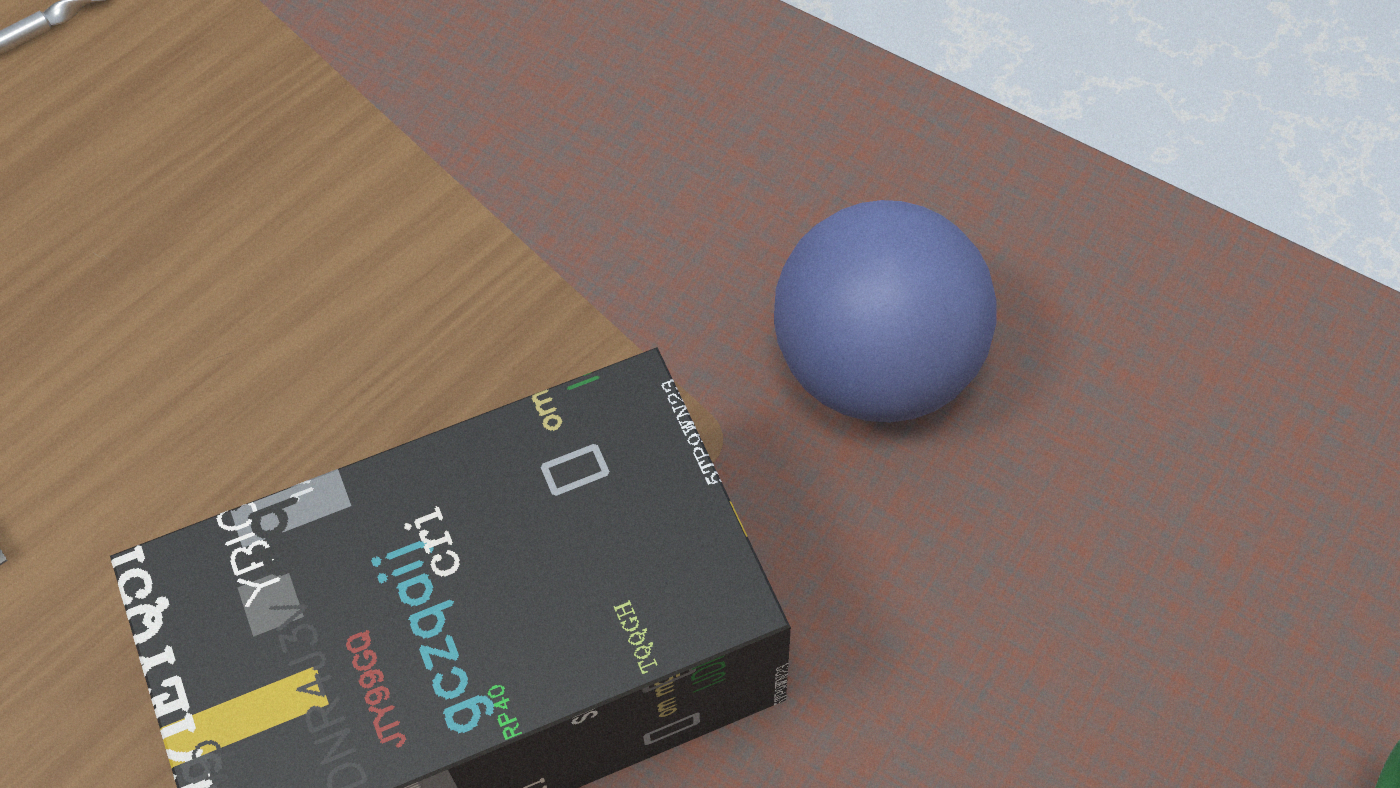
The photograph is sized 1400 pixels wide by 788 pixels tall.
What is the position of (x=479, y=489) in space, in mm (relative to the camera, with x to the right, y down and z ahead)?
(-59, 26, 478)

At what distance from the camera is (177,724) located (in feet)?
1.474

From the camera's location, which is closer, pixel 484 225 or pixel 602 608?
pixel 602 608

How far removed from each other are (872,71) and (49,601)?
1.052 ft

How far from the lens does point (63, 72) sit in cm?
62.5

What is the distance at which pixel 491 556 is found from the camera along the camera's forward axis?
0.468 m

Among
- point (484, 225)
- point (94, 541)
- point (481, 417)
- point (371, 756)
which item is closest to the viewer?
point (371, 756)

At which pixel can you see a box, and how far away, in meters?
(466, 606), 0.462 meters

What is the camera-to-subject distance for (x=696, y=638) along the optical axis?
0.457 meters

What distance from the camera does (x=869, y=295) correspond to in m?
0.502

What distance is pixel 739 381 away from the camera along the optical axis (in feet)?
1.844

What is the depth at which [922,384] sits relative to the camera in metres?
0.511

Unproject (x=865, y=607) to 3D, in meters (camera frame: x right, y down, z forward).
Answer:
(0.049, 0.063, 0.526)

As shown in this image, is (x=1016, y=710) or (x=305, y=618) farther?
(x=1016, y=710)

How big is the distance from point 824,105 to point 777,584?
0.177 m

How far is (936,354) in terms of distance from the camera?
19.92 inches

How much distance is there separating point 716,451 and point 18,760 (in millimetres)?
223

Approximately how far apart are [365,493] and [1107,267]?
25.4cm
